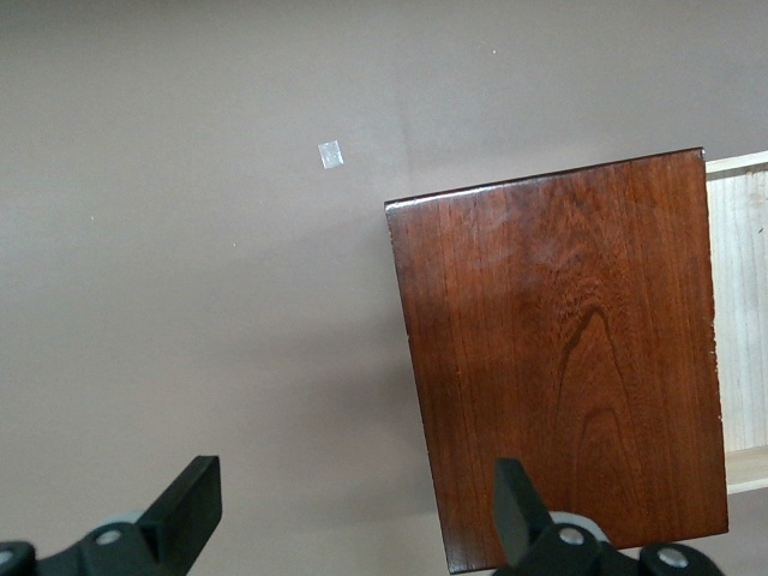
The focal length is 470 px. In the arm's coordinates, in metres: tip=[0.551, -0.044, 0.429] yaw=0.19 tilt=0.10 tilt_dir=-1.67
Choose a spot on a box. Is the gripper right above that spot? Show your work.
Box: pixel (565, 349)
Going straight down, the gripper lands at: (389, 279)
Gap right in the image: about 0.153 m
Gap up in the image: about -0.028 m
Image right, in the arm's axes = (cos(yaw), sin(yaw)) = (cos(0.19), sin(0.19)) = (0.982, 0.189)
Image up, in the arm's axes = (-sin(yaw), cos(yaw)) = (-0.189, 0.982)
Move = gap right * image right + gap up * image up = 0.153 * (0.982, 0.189) + (-0.028) * (-0.189, 0.982) = (0.156, 0.001) m
New position = tip + move = (0.551, -0.044) + (0.156, 0.001) = (0.707, -0.043) m
Length of the move = sqrt(0.156^2 + 0.001^2) = 0.156 m
Lined up (within 0.02 m)? 0.156 >= 0.02, so no
